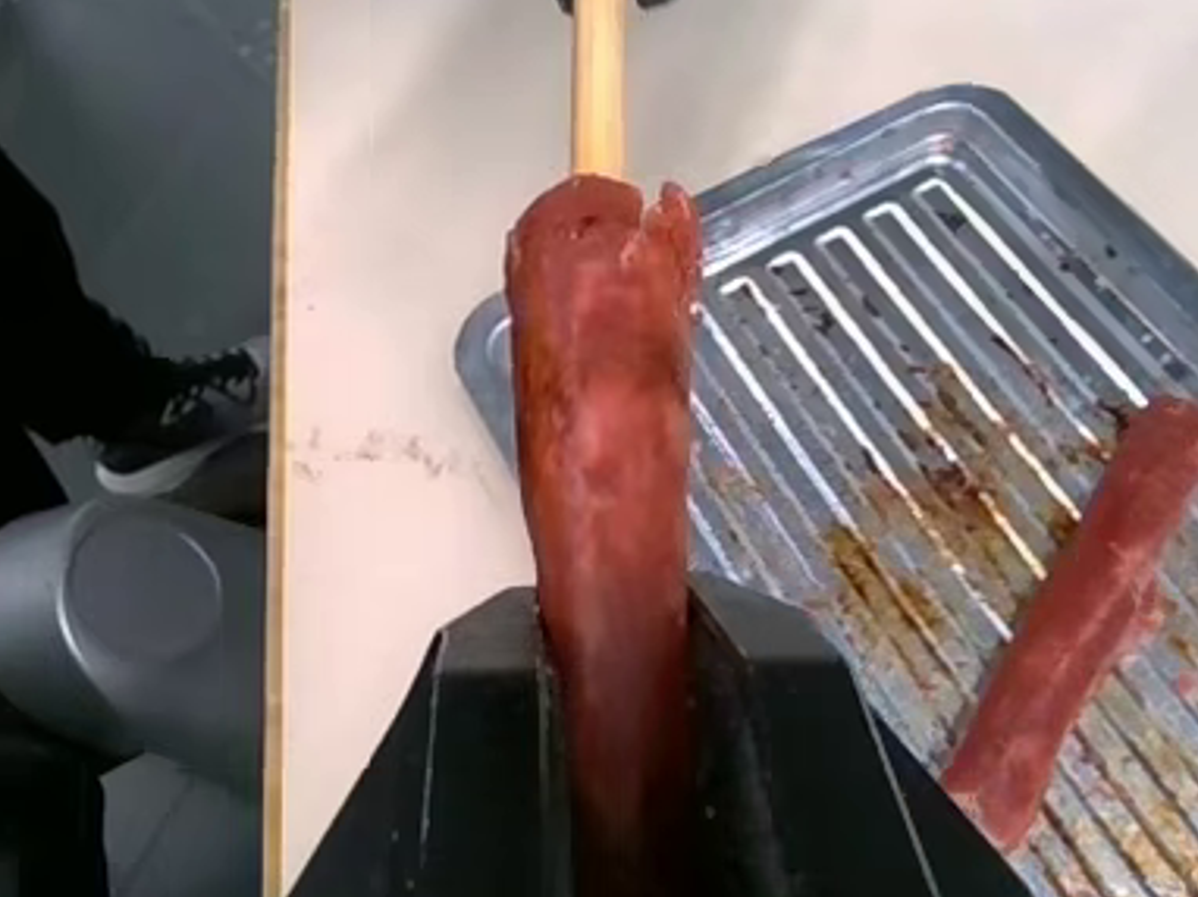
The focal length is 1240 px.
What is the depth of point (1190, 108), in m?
0.27
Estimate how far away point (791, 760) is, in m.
0.07
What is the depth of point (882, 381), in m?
0.25
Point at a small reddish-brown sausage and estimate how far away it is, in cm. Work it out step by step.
Pixel: (1089, 613)
Edge pixels: (1035, 591), (1134, 646)
Apparent size = √((1134 − 1035)² + (646 − 591)²) = 113 px
Actual size ≈ 1.8 cm
Depth = focal length × actual size / apparent size = 1240 × 1.8 / 113 = 19.8 cm
